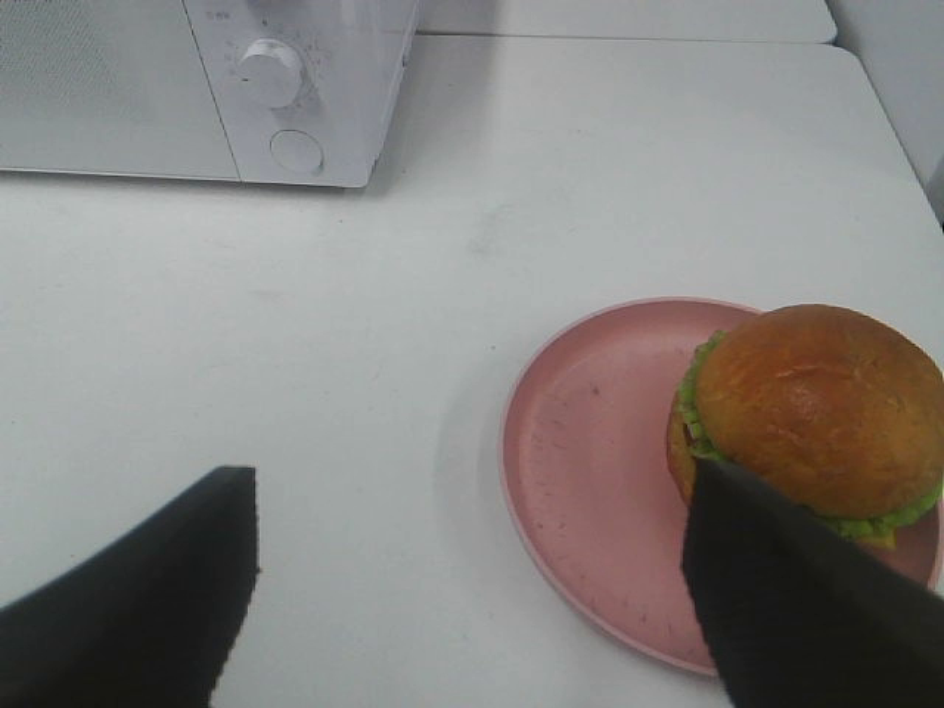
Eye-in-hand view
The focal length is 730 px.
Relative to the gripper, the pink plate at (x=590, y=471) is on the right.
Distance from the fingertips to the burger at (x=816, y=406): 234 millimeters.
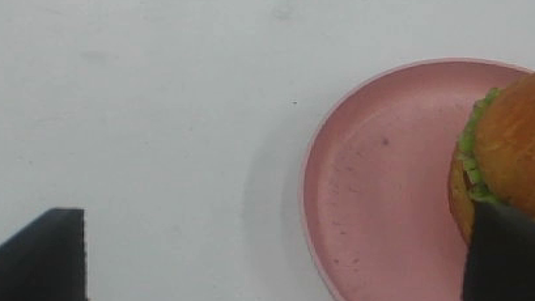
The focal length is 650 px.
Relative to the gripper, the pink plate at (x=381, y=212) is on the right.
